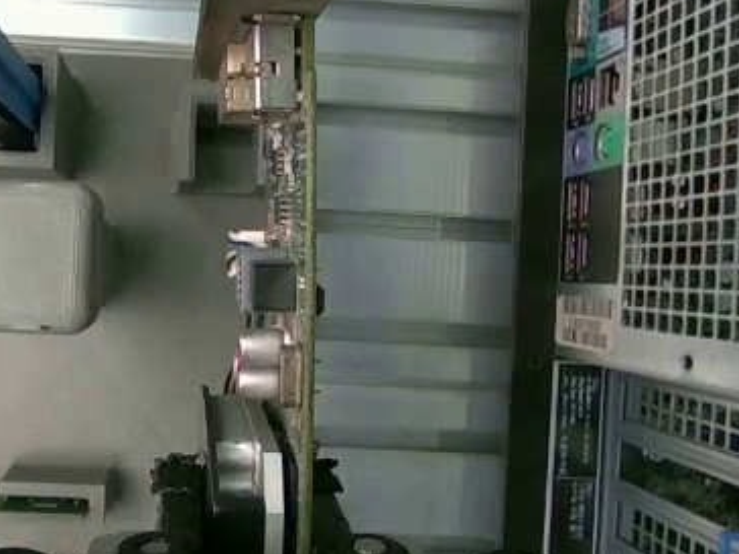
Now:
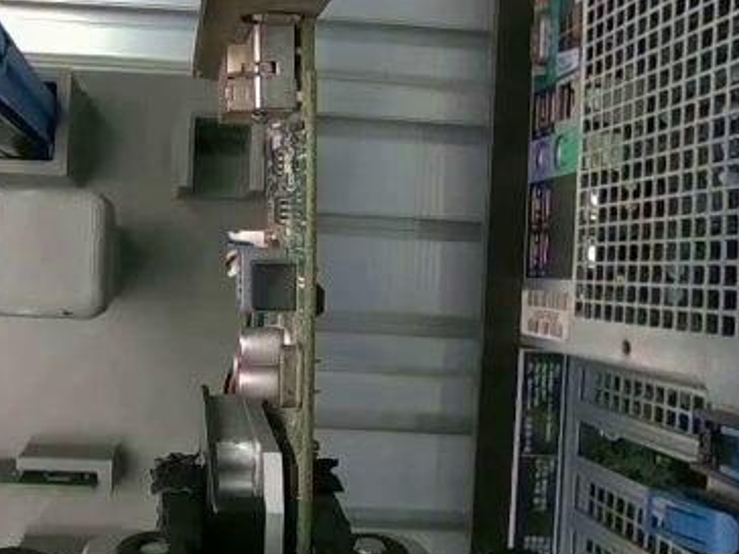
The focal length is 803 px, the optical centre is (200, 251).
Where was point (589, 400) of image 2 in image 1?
[634, 419]
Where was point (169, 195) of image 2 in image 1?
[168, 191]
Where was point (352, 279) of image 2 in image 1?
[362, 281]
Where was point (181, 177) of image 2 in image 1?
[181, 171]
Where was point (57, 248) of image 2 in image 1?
[33, 250]
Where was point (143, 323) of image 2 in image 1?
[139, 332]
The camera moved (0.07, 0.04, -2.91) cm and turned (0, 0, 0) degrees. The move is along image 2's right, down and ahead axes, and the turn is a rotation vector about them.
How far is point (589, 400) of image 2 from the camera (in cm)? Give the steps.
In image 1: (634, 419)
Lens distortion: small
Corrected for the turn = (634, 419) rotated by (0, 0, 0) degrees = (634, 419)
Parallax in x = 634 - 589 = 45 px
Pixels from centre = 634 - 200 = 434 px
Depth = (focal length * move right - pixels from centre * move ahead) / parallax = (803 * 0.07 - 434 * (-2.91)) / 45 = (56.21 - (-1262.94)) / 45 = 1319.15 / 45 = 29.3 cm
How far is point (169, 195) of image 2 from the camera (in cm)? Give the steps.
In image 1: (168, 191)
Lens distortion: small
Corrected for the turn = (168, 191) rotated by (0, 0, 0) degrees = (168, 191)
Parallax in y = 191 - 195 = -4 px, too small to triangulate
Depth ≈ 32.0 cm
